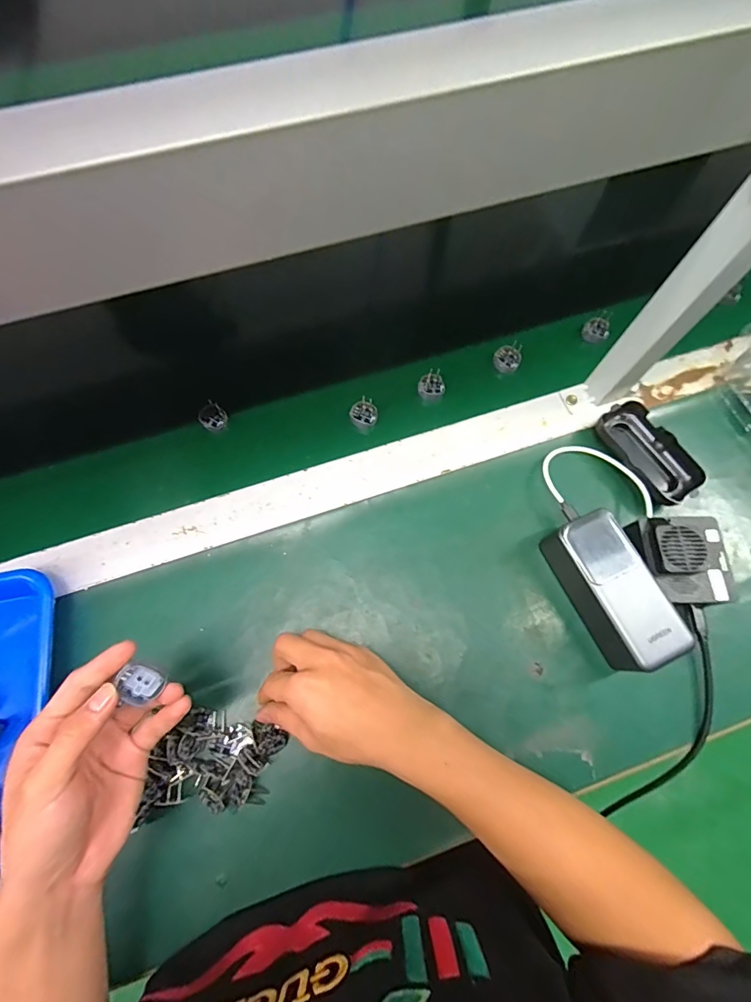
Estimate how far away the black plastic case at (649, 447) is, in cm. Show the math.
Edge pixels: (611, 408), (688, 495)
True size ≈ 11.8 cm
Apparent size = √((688 - 611)² + (495 - 408)²) = 116 px
Focal length ≈ 440 px
Distance = focal length · true size / apparent size = 440 · 11.8 / 116 = 44.8 cm
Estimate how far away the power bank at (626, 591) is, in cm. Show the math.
Edge pixels: (570, 521), (662, 667)
True size ≈ 15.2 cm
Apparent size = √((662 - 570)² + (667 - 521)²) = 173 px
Distance = focal length · true size / apparent size = 440 · 15.2 / 173 = 38.7 cm
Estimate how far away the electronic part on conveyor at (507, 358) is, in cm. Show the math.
Edge pixels: (507, 344), (507, 374)
True size ≈ 3.4 cm
Apparent size = 374 - 344 = 30 px
Distance = focal length · true size / apparent size = 440 · 3.4 / 30 = 49.9 cm
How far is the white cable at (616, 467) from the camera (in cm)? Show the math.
Edge pixels: (545, 483), (642, 482)
True size ≈ 9.6 cm
Apparent size = √((642 - 545)² + (483 - 482)²) = 97 px
Distance = focal length · true size / apparent size = 440 · 9.6 / 97 = 43.5 cm
